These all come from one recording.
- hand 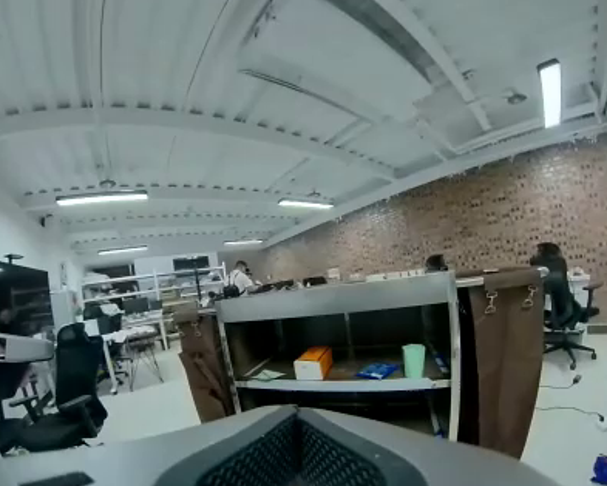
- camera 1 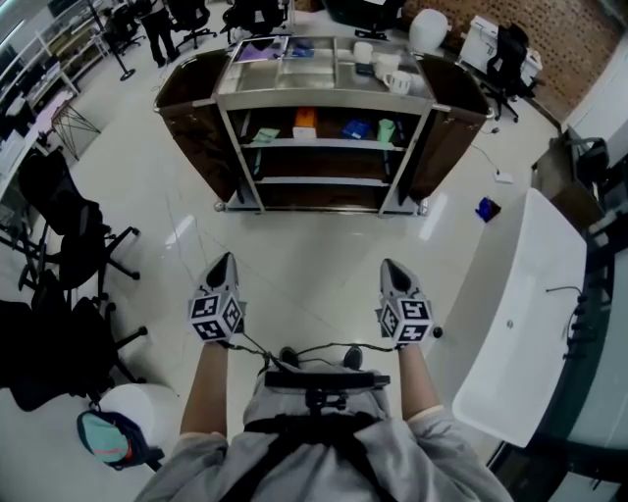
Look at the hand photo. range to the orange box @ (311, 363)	0.67 meters
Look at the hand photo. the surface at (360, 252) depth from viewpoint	4.56 meters
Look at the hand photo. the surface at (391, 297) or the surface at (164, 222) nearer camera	The surface at (391, 297)
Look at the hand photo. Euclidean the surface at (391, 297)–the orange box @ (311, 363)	0.33 meters
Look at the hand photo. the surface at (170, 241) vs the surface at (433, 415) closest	The surface at (433, 415)
